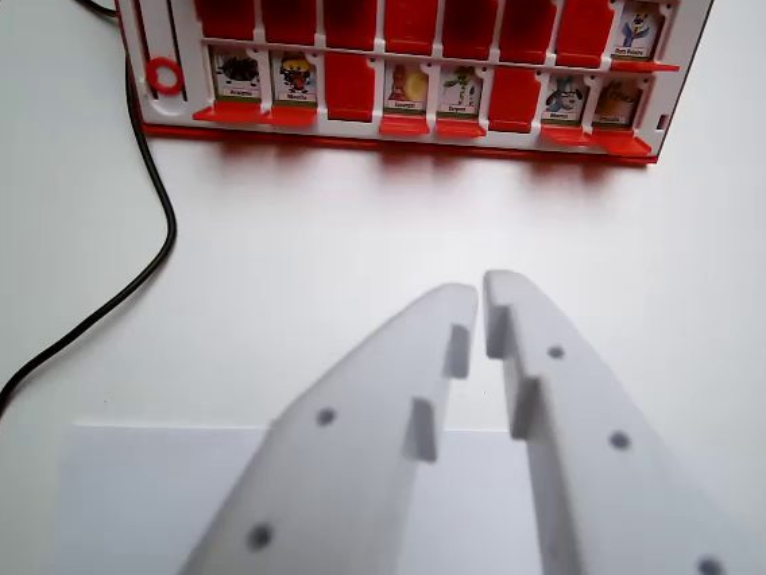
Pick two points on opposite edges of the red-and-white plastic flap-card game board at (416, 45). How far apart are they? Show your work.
Actual span ≈ 30.6 cm
Opposite edges: (126, 45), (696, 45)
Apparent span = 696 - 126 = 570 px
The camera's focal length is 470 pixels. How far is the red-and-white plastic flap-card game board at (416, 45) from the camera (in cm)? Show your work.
Distance from the camera = focal length × actual span / apparent span = 470 × 30.6 / 570 = 25.2 cm
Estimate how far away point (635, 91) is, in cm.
27.8
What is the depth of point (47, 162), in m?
0.264
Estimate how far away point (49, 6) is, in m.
0.293
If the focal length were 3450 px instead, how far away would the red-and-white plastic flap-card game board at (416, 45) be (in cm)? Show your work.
Distance from the camera = focal length × actual span / apparent span = 3450 × 30.6 / 570 = 185.2 cm
